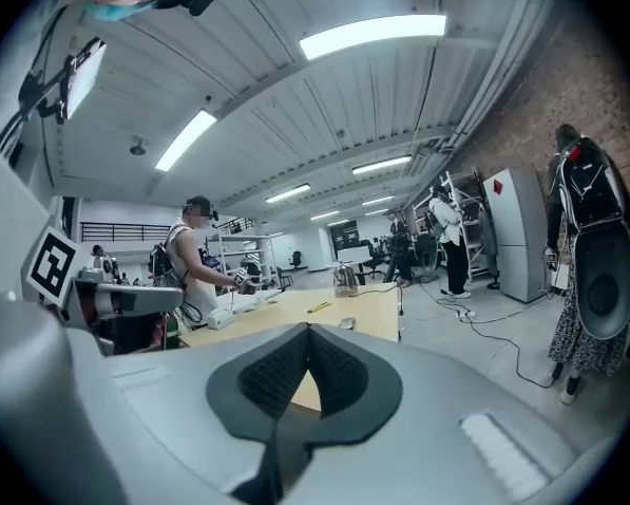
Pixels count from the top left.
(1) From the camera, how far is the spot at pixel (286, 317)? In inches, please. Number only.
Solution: 33.3
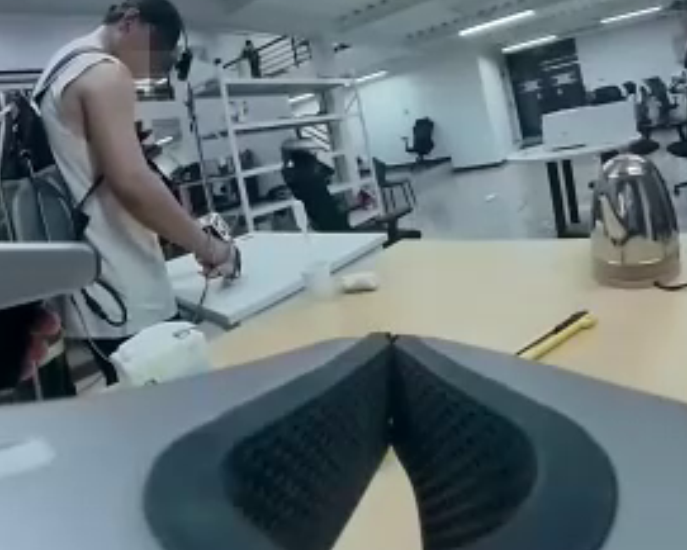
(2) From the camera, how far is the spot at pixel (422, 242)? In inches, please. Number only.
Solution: 43.1
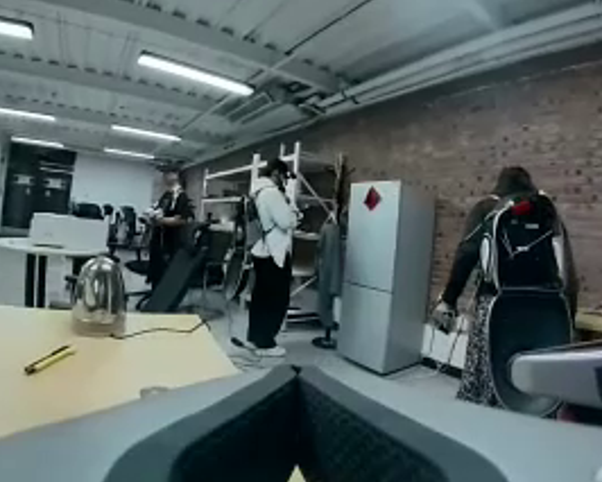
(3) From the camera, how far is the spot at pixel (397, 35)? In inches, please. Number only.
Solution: 104.1
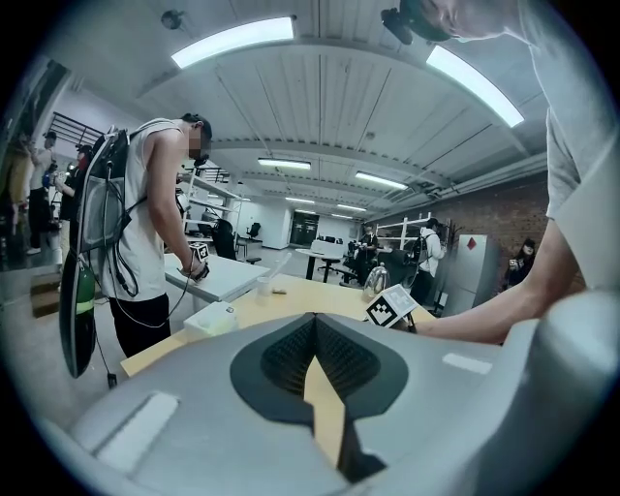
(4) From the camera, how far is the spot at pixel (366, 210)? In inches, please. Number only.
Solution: 192.5
